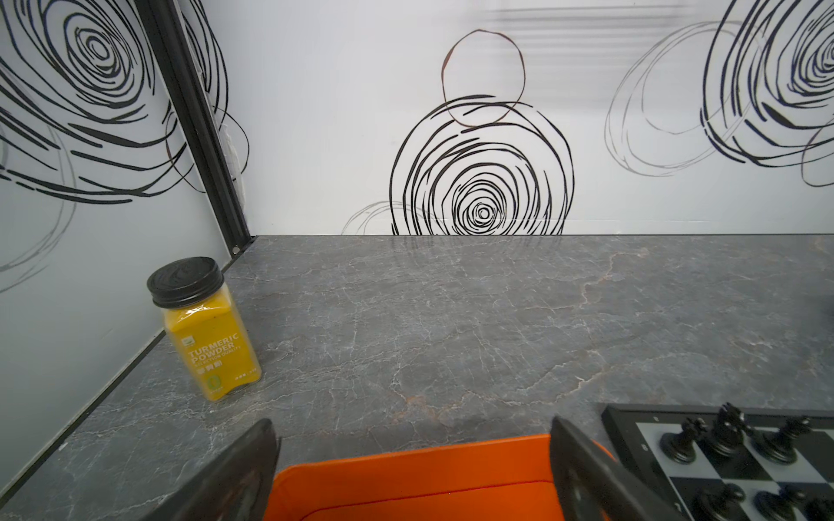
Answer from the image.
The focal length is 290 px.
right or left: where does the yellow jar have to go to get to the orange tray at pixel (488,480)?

right

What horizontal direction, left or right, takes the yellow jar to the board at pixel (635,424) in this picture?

right

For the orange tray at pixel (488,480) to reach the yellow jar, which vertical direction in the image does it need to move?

up

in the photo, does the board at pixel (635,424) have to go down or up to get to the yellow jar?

up

